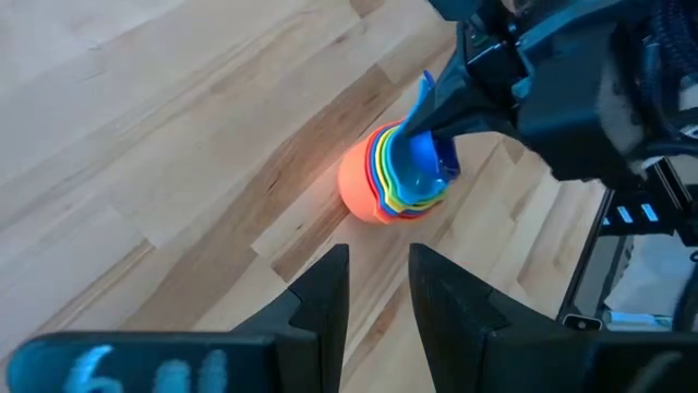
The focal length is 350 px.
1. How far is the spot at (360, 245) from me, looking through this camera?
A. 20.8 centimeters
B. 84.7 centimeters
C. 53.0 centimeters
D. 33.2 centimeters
D. 33.2 centimeters
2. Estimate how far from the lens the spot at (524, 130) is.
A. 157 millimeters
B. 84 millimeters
A. 157 millimeters
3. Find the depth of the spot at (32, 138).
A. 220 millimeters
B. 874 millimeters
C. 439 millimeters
A. 220 millimeters
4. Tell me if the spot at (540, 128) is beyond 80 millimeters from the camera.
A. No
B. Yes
B. Yes
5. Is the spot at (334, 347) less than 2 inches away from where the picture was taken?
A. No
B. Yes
A. No
